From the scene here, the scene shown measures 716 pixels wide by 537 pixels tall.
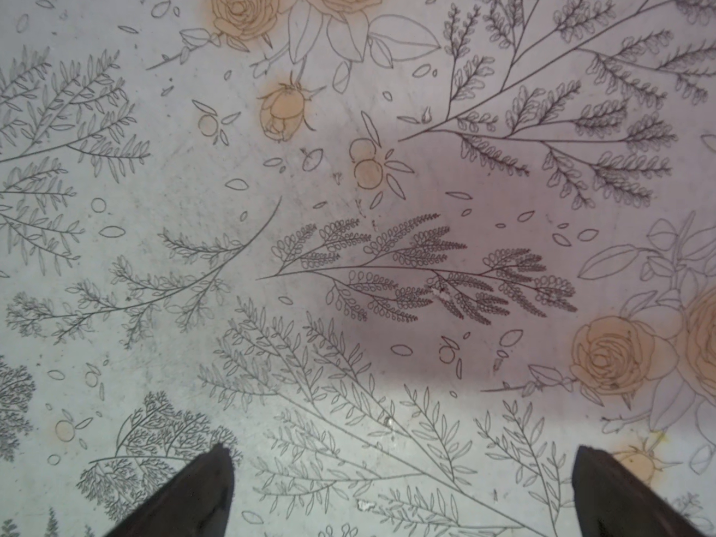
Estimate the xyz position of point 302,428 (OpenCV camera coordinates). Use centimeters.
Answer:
(-2.1, 5.9, 14.9)

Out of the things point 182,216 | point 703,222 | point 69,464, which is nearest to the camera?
point 703,222

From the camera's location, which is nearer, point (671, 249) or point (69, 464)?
point (671, 249)

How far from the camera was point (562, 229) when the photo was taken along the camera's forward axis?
12.3 cm

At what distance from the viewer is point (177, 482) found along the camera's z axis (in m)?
0.09

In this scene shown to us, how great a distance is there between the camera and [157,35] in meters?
0.15

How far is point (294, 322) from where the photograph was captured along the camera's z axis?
14.6 centimetres

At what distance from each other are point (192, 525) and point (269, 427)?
0.205ft

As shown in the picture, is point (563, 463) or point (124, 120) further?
point (124, 120)

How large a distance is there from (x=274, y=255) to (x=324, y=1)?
87 mm

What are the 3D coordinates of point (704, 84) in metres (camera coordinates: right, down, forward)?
(0.115, -0.057, 0.110)

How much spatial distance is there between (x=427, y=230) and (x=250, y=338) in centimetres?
7.9

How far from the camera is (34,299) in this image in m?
0.17

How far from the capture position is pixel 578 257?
0.12 meters

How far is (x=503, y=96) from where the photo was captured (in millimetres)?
123

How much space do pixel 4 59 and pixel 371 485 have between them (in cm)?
21.2

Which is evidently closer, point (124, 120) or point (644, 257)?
point (644, 257)

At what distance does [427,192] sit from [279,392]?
0.302 ft

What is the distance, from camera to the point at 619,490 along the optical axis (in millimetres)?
76

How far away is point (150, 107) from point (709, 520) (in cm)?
24.9

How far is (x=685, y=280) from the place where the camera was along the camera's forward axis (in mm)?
116

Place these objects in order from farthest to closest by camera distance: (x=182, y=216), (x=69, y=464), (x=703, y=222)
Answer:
(x=69, y=464)
(x=182, y=216)
(x=703, y=222)

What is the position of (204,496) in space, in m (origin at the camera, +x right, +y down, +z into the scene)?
(-0.037, 0.052, 0.094)
